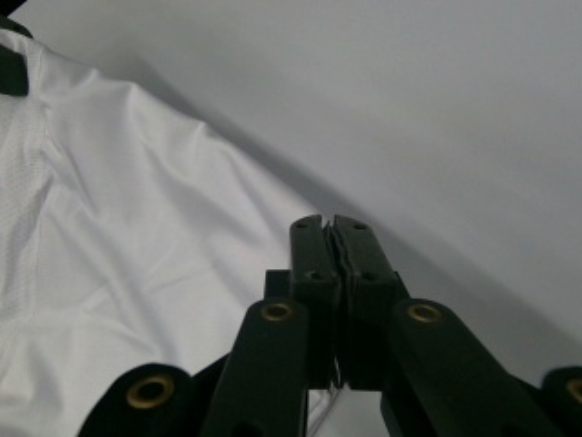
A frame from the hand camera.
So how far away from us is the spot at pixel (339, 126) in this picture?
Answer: around 18.4 cm
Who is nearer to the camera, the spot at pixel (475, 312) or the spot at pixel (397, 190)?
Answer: the spot at pixel (475, 312)
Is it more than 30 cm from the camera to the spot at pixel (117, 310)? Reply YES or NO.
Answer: NO
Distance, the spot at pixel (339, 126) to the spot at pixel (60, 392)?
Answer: around 16.7 cm
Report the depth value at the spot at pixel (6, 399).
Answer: around 16.9 cm
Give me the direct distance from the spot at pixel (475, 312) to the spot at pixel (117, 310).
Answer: around 14.4 cm
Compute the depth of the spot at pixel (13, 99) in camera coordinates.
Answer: around 18.2 cm
